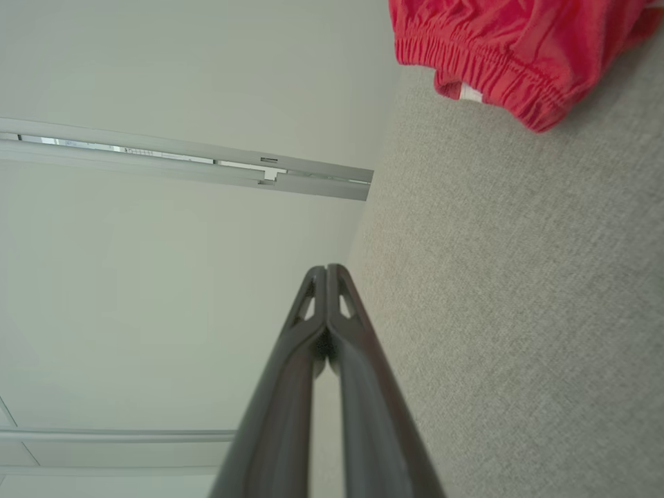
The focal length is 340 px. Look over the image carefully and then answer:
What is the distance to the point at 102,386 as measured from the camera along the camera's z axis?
83.1 cm

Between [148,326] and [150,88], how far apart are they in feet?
1.662

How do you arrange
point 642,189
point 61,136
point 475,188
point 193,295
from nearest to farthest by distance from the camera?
point 642,189, point 475,188, point 61,136, point 193,295

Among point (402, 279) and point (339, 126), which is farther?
point (339, 126)

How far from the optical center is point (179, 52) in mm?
493

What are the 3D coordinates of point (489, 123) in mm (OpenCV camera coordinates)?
(100, -80, 219)

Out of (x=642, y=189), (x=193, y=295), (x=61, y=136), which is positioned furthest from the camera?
(x=193, y=295)

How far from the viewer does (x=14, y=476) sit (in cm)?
96.9

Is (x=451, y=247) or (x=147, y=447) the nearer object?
(x=451, y=247)

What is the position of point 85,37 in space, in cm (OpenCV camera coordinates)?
(-36.2, -31.1, 46.5)

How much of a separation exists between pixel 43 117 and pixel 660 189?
0.724 m

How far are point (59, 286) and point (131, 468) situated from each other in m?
0.736

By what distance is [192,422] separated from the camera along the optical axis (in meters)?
0.962

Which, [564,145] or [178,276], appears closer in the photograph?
[564,145]

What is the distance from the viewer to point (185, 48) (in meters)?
0.490

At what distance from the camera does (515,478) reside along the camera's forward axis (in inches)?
6.55

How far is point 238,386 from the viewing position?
911 mm

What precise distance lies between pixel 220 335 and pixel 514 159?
75.2cm

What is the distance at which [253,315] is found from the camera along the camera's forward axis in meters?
0.780

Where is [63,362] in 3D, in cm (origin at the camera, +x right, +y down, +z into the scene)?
(-64.5, 27.3, 77.1)

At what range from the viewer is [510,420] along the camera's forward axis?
0.174 metres

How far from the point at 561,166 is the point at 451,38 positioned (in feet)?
0.262

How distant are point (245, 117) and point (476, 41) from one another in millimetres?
468
